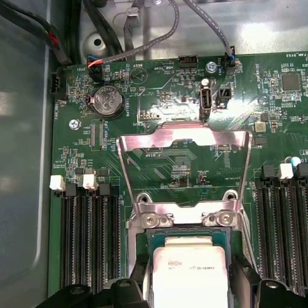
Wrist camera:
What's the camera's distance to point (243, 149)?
16.1 centimetres
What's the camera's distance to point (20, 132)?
15.2 centimetres
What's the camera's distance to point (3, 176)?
13.7 centimetres
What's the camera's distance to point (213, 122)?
16.6 centimetres
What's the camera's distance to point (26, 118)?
15.8 centimetres
